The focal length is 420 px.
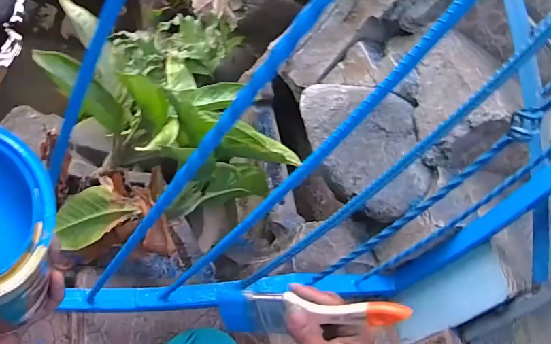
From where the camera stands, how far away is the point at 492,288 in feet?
2.348

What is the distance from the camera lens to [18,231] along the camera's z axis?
0.633 ft

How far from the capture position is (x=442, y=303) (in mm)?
805

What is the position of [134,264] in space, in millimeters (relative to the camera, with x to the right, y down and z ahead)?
(-293, 202, 834)

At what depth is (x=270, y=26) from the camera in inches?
48.81

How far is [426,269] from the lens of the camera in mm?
830

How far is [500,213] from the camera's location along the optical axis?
2.347 feet

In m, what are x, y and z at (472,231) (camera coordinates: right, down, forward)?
(0.382, 0.127, 0.749)

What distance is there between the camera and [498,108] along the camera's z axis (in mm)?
747

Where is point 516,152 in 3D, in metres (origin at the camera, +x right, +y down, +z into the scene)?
(0.584, -0.025, 0.897)

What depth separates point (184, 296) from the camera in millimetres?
669

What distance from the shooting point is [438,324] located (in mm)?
805

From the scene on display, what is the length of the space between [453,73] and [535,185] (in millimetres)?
288
